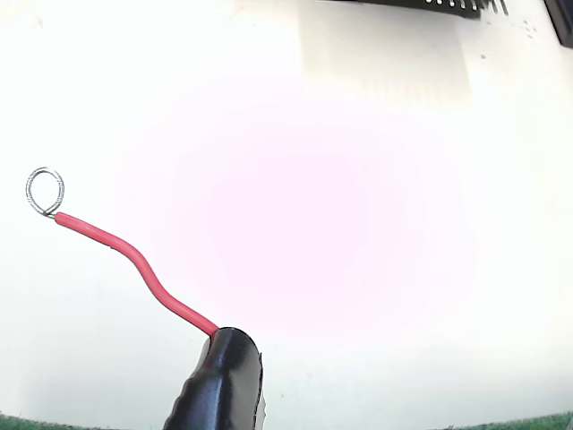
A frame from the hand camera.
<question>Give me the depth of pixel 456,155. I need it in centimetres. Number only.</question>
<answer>29.2</answer>
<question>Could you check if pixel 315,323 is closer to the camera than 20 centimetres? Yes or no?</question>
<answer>no</answer>
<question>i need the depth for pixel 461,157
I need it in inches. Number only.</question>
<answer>11.5</answer>
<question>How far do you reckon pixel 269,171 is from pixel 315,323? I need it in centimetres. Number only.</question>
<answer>7.2</answer>
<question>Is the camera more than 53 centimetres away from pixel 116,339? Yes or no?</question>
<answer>no</answer>
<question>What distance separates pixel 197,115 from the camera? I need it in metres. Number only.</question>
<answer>0.282</answer>
